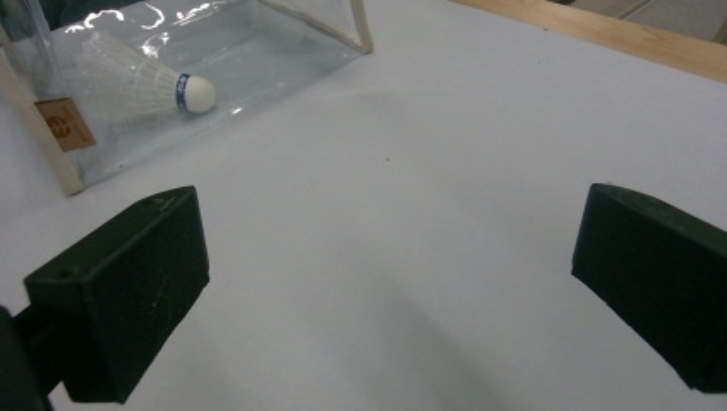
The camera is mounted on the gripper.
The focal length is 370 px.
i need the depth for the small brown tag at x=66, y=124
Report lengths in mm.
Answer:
Roughly 215 millimetres.
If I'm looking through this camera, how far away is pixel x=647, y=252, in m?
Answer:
Roughly 0.072 metres.
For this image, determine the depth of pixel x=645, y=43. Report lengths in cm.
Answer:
Roughly 32.8 centimetres.
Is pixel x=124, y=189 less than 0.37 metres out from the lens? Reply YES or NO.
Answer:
YES.
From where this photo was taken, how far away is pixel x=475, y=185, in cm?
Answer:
Roughly 21.2 centimetres.
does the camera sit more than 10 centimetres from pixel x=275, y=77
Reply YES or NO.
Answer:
YES.
